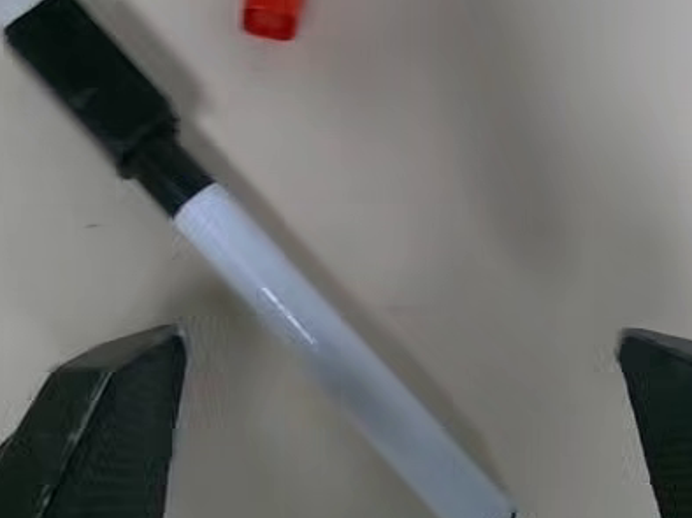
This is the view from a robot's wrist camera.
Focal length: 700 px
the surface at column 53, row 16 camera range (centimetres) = 10.9
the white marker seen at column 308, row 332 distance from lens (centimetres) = 11.0
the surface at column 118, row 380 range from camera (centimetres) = 7.4
